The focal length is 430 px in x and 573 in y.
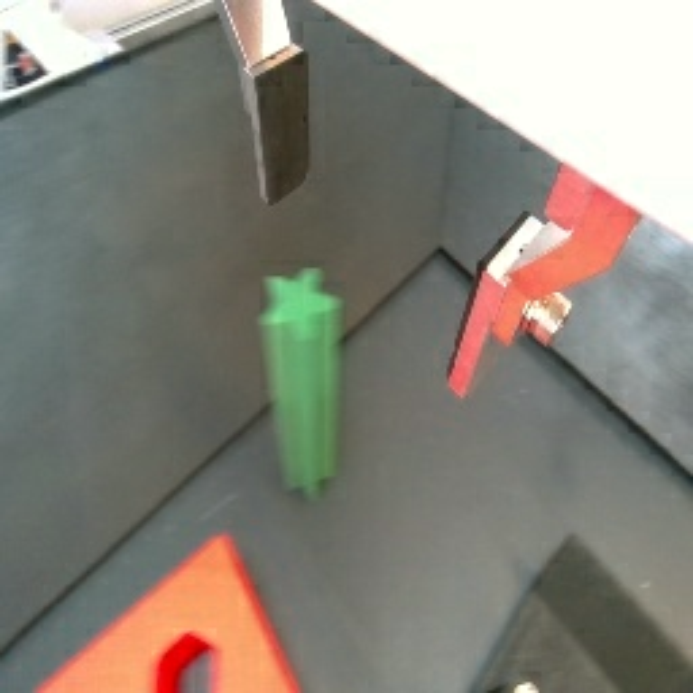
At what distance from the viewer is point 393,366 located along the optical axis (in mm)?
374

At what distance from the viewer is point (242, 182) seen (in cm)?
32.3

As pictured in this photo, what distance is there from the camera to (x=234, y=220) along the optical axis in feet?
1.05

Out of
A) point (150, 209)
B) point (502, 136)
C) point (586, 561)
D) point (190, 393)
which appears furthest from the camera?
point (502, 136)

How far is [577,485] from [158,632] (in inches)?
11.93

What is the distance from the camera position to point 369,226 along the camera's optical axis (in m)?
0.39

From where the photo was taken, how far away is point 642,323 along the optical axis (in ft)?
1.11

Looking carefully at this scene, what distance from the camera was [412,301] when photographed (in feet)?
1.34

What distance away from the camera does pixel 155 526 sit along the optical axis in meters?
0.30

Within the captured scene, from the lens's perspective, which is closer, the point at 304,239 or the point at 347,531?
the point at 347,531

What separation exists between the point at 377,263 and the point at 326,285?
0.06m

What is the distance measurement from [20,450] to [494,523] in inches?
12.62

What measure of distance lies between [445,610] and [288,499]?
0.12 metres

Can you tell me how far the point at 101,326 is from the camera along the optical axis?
27.9 centimetres

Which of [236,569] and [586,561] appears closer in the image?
[236,569]

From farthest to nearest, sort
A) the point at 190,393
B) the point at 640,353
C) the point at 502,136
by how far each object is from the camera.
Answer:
the point at 502,136
the point at 640,353
the point at 190,393

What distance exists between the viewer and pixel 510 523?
313 millimetres

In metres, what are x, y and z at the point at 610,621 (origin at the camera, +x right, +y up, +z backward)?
(0.169, -0.127, -0.261)

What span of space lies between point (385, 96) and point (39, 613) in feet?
1.31

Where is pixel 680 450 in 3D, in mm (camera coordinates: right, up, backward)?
(267, -59, -327)

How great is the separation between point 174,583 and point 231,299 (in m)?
0.15

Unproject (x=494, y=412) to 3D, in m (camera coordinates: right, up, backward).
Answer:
(0.131, -0.040, -0.355)

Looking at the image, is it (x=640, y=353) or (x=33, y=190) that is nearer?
(x=33, y=190)
